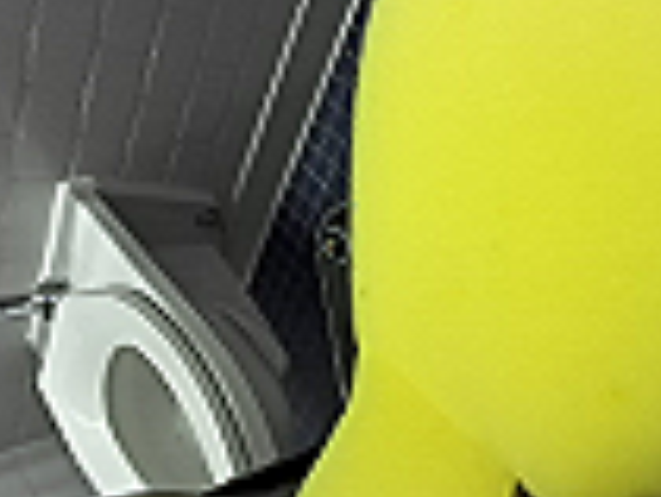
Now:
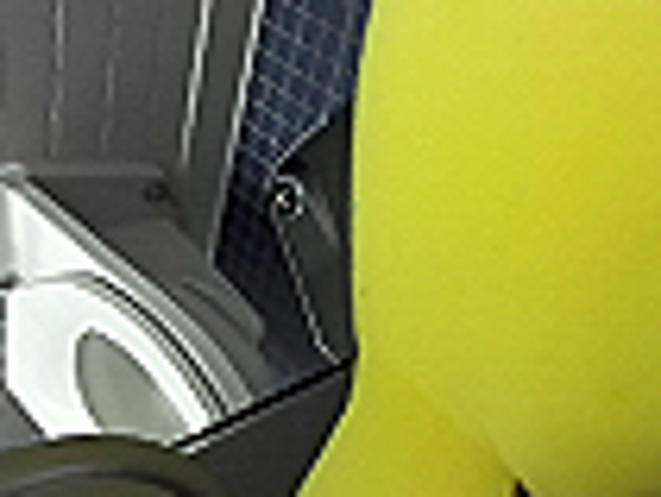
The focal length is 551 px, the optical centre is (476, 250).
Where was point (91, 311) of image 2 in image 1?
[130, 325]
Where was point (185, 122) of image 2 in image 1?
[246, 157]
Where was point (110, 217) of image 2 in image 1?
[163, 237]
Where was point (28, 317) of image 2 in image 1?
[71, 323]
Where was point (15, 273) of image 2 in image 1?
[67, 278]
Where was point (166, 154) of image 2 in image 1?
[224, 184]
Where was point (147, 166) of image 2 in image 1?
[205, 193]
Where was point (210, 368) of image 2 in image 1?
[234, 397]
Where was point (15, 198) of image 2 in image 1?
[82, 209]
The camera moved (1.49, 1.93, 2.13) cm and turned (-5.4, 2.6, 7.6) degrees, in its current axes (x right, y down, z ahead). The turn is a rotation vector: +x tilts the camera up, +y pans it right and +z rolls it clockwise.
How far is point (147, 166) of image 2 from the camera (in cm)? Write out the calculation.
In image 1: (205, 193)
Lens distortion: small
With the camera's turn undone = (205, 193) rotated by (5.4, -2.6, -7.6) degrees = (161, 178)
Disparity in x = 161 − 147 = 14 px
Pixels from centre = 161 − 476 = -315 px
Depth = (focal length × move right − pixels from centre × move ahead) / disparity = (551 × 1.49 − (-315) × 2.13) / 14 = (820.99 − (-670.95)) / 14 = 1491.94 / 14 = 106.6 cm
